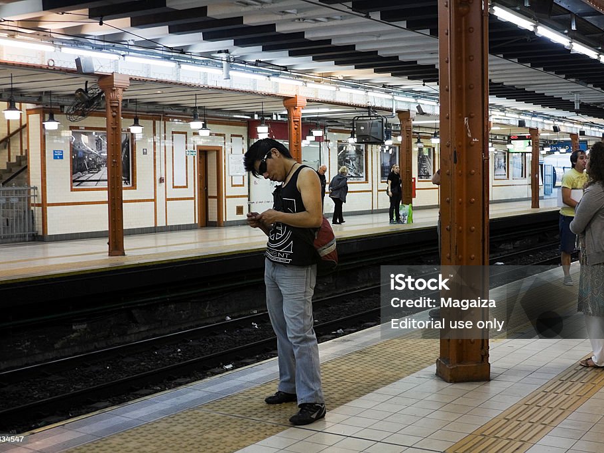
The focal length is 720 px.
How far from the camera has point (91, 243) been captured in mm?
15704

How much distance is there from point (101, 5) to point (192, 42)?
251cm

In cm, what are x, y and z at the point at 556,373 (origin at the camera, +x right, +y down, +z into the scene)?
(181, 104, 511)

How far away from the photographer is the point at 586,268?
17.1 feet

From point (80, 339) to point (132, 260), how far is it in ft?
5.94

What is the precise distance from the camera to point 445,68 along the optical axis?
4.95 m

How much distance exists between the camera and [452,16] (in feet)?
15.9

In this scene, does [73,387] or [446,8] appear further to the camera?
[73,387]

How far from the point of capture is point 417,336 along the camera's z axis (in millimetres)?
6795

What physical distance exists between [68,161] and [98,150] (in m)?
0.89

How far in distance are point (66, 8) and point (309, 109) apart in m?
11.7

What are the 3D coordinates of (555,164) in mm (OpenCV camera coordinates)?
(11892, -2895, 33740)

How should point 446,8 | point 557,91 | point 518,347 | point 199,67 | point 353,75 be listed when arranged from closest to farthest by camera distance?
point 446,8, point 518,347, point 199,67, point 353,75, point 557,91

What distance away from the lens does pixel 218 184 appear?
2117cm

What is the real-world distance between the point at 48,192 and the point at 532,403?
14.1m

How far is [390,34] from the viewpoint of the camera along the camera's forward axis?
1176cm

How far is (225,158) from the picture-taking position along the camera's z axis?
69.8ft

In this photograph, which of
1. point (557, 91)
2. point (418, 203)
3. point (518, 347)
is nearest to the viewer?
point (518, 347)

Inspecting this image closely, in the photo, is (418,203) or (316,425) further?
(418,203)

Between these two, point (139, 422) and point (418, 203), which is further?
point (418, 203)

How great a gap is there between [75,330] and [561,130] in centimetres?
2415

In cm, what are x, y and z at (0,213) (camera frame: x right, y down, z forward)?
(-663, -29, 1601)

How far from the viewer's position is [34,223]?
16.5m
